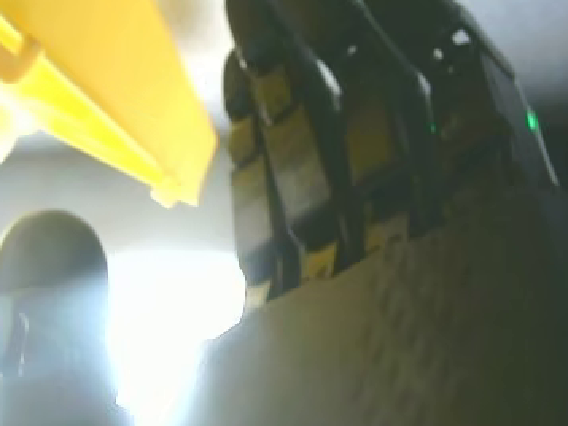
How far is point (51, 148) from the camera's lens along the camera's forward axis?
389 millimetres

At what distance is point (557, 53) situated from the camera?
0.265 meters

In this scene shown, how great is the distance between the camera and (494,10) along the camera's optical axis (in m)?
0.221

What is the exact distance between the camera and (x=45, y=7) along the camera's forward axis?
0.299 ft

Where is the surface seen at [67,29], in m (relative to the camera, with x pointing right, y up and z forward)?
(-0.043, 0.037, 0.101)

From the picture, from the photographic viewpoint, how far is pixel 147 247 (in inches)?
15.53

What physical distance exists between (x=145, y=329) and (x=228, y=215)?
0.110m

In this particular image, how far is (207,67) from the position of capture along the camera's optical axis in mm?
265

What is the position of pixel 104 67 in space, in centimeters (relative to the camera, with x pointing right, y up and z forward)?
(-4.3, 3.5, 12.1)

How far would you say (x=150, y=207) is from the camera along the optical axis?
397 mm

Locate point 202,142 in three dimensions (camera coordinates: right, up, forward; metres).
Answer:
(-0.037, 0.032, 0.231)

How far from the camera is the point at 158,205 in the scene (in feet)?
1.305

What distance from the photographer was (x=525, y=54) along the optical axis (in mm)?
265
